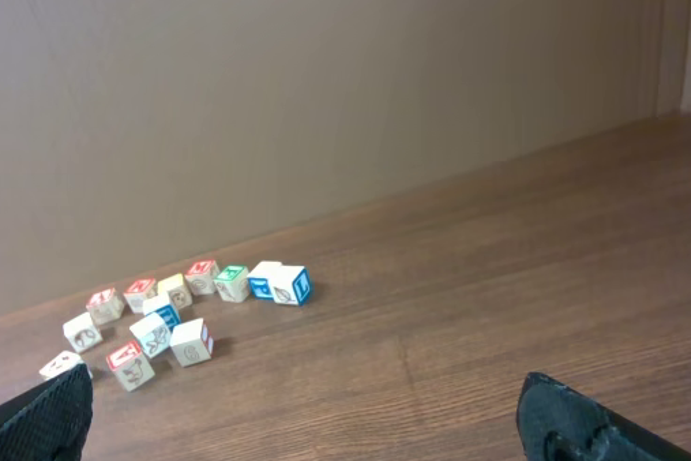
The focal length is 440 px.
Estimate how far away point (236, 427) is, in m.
0.34
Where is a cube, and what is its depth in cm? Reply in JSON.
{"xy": [192, 341], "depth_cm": 40.8}
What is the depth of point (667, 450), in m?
0.06
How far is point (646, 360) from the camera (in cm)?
28.4
